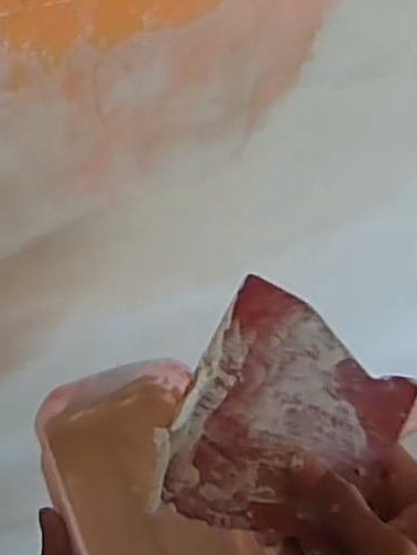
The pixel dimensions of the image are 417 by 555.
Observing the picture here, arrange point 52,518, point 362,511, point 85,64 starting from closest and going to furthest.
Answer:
point 85,64
point 362,511
point 52,518

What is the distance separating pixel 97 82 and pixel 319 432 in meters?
0.210

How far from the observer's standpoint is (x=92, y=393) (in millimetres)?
430

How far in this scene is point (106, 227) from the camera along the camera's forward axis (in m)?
0.418

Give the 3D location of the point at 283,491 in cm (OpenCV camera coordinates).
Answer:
(3.6, 10.7, 35.4)

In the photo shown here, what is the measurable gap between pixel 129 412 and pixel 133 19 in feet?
0.907

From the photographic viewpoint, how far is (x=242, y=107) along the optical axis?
1.235 feet

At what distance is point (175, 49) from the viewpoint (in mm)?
311

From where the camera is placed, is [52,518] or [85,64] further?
[52,518]

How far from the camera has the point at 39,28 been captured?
0.860 ft

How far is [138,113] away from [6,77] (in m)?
0.082

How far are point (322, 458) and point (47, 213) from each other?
7.77 inches

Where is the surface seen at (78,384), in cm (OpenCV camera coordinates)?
(-8.3, 6.7, 42.0)

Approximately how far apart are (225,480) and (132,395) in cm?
13.4

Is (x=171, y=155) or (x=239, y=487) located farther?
(x=171, y=155)

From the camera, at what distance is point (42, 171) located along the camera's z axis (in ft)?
1.114

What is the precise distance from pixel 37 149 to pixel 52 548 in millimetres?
241

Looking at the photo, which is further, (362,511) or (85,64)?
(362,511)

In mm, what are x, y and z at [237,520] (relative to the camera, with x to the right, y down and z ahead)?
(13, 121, 350)

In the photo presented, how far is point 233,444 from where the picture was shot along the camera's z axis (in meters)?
0.354

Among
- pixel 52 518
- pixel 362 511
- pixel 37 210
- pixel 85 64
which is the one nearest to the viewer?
pixel 85 64

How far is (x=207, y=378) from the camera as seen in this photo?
354 mm

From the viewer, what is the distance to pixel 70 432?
45.7 cm
